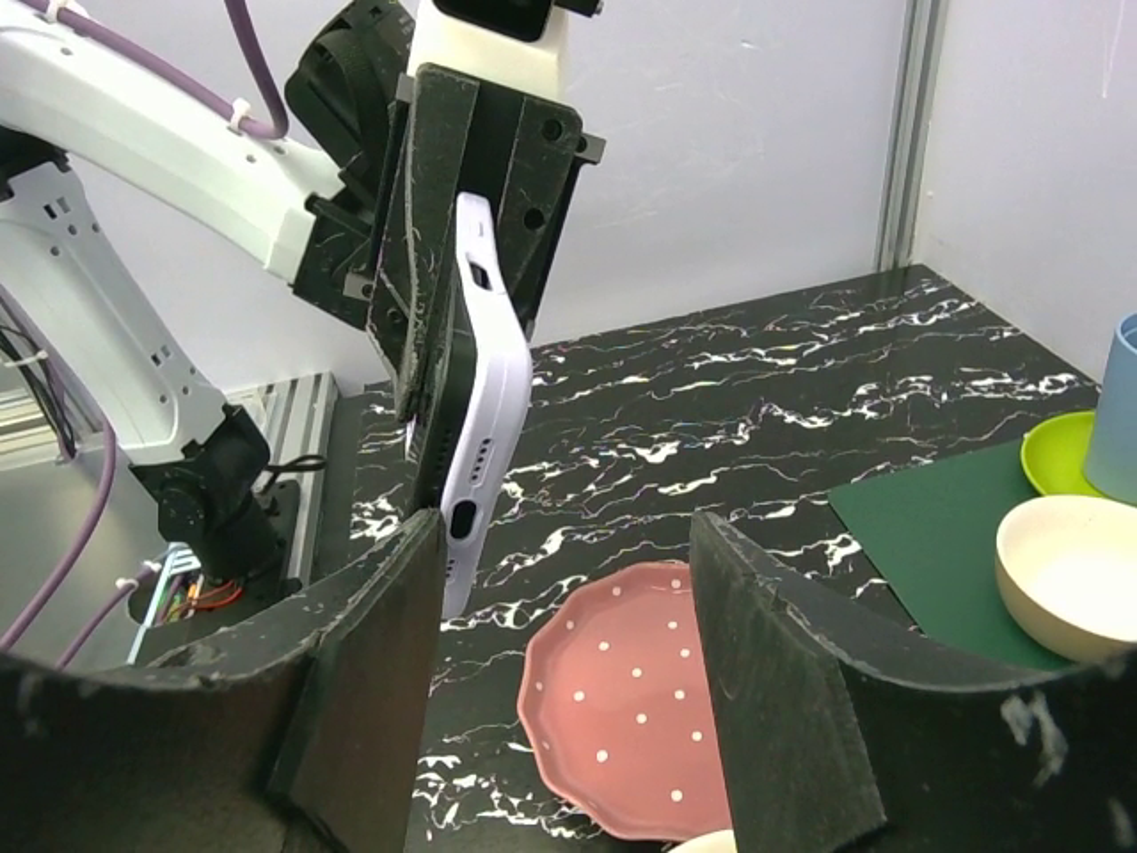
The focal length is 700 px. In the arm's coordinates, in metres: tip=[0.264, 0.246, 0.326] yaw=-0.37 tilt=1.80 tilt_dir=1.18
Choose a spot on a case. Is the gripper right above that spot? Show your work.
Case: pixel (480, 400)
Where the gripper would land: below the picture
Gap right in the picture ≈ -0.013 m
Gap up in the picture ≈ 0.003 m
Picture right, in the arm's axes = (cos(yaw), sin(yaw)) = (cos(-0.37), sin(-0.37)) = (0.932, -0.362)
Picture up, in the arm's axes = (-sin(yaw), cos(yaw)) = (0.362, 0.932)
Move = gap right * picture right + gap up * picture up = -0.013 * (0.932, -0.362) + 0.003 * (0.362, 0.932) = (-0.011, 0.008) m
New position = tip + move = (0.264, 0.246) + (-0.011, 0.008) = (0.253, 0.254) m
Distance to move = sqrt((-0.011)^2 + 0.008^2) = 0.014 m
Lined up (within 0.02 m)? 0.014 < 0.02, so yes
